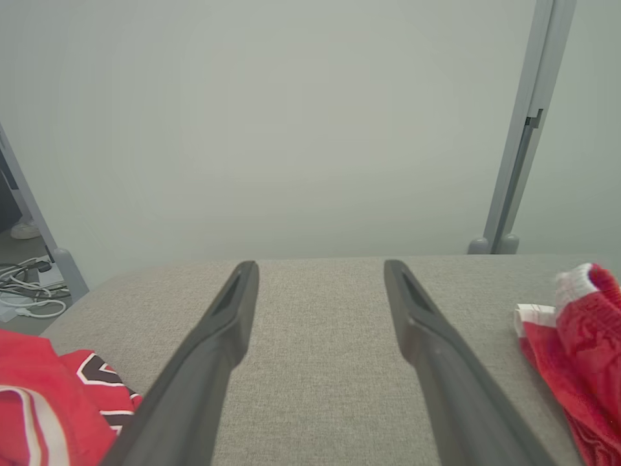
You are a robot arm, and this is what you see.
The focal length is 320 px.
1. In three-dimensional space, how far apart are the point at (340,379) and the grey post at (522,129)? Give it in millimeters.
604 millimeters
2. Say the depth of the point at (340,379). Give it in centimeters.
23.5 centimeters
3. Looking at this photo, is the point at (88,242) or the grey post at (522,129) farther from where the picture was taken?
The point at (88,242)
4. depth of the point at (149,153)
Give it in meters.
0.642 meters
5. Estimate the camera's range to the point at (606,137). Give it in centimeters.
57.1 centimeters
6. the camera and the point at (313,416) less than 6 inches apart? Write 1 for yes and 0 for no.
0
